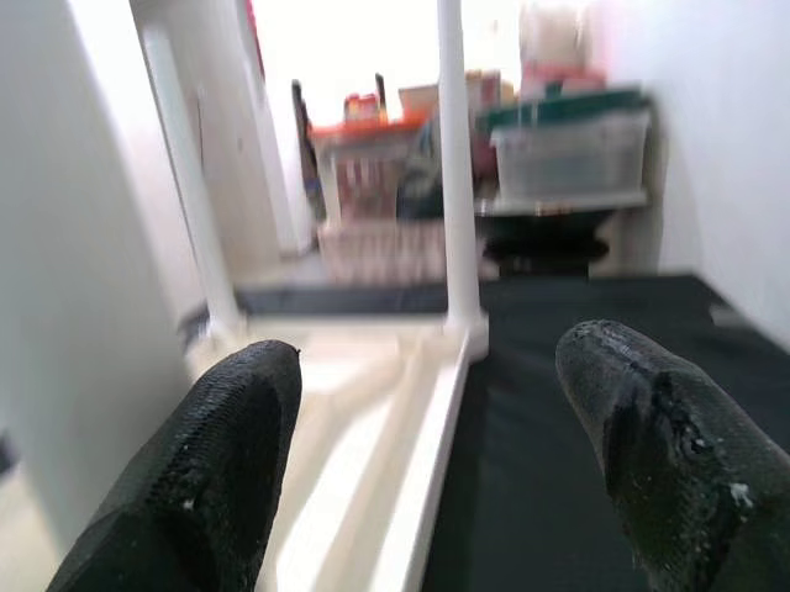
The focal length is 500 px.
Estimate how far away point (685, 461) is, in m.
0.064
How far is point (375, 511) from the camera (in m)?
0.373
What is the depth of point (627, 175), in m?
0.964
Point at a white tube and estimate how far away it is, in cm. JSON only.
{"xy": [220, 301], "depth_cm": 69.7}
